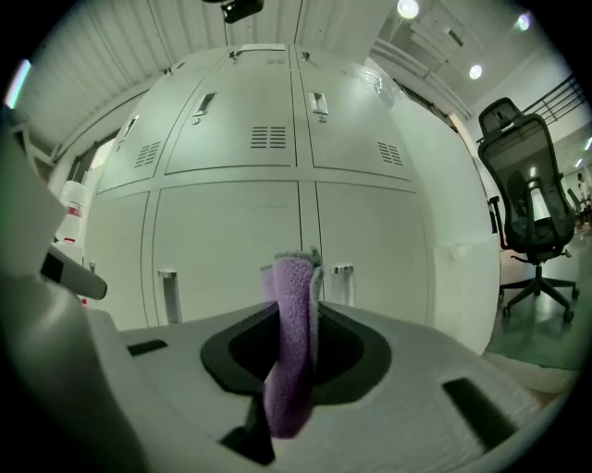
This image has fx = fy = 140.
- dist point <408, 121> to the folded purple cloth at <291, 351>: 0.597 m
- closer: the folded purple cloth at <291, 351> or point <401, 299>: the folded purple cloth at <291, 351>
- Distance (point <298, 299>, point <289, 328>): 0.025 m
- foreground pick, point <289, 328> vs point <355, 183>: point <289, 328>
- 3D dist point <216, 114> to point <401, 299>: 0.568 m
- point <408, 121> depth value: 0.293 m
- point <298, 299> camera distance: 0.086 m
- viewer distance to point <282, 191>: 0.226 m
